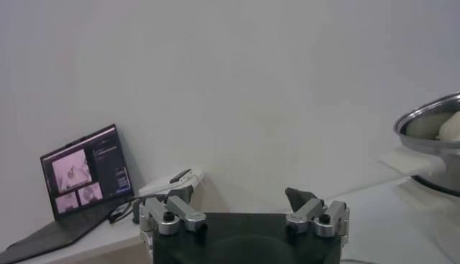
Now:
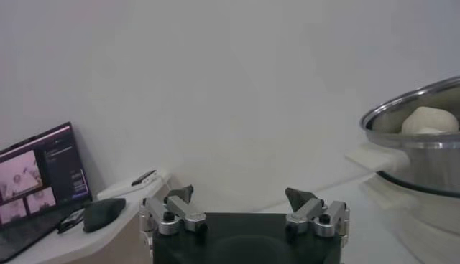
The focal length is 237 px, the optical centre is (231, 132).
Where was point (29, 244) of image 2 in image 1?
[87, 231]
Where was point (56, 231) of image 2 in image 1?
[107, 221]
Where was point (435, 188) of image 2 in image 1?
out of view
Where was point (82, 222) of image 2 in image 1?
[131, 214]
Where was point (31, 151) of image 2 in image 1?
[82, 150]
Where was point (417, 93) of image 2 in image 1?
[456, 97]
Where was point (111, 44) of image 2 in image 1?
[151, 53]
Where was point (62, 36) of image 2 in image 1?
[109, 47]
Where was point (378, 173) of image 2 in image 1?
[413, 177]
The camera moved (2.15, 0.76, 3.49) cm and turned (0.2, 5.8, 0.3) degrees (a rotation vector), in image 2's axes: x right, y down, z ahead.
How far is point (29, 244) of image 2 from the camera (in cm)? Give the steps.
Same point in image 1: (87, 231)
Lens distortion: small
With the camera's turn undone = (87, 231) rotated by (-0.2, -5.8, -0.3) degrees = (52, 240)
Parallax in x = 52 - 29 = 23 px
Pixels from centre = 52 - 231 = -179 px
Depth = (focal length · move right - pixels from centre · move ahead) / parallax = (237 · 2.15 - (-179) · 3.49) / 23 = (509.55 - (-624.71)) / 23 = 1134.26 / 23 = 49.3 cm
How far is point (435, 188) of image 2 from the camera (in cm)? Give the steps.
Same point in image 1: out of view, so can't triangulate
Depth ≈ 26.6 cm
